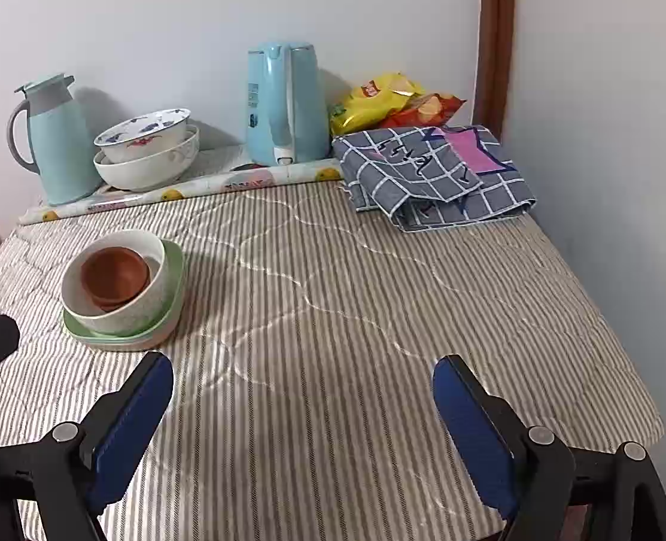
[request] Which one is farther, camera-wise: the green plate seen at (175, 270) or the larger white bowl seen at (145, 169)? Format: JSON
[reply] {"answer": "larger white bowl"}
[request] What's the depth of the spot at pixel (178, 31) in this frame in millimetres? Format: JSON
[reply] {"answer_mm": 521}
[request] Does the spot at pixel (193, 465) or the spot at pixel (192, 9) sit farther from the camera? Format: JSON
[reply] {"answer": "spot at pixel (192, 9)"}
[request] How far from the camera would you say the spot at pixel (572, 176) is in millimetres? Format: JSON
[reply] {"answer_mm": 520}
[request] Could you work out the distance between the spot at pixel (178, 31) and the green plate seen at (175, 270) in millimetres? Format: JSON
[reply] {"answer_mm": 474}
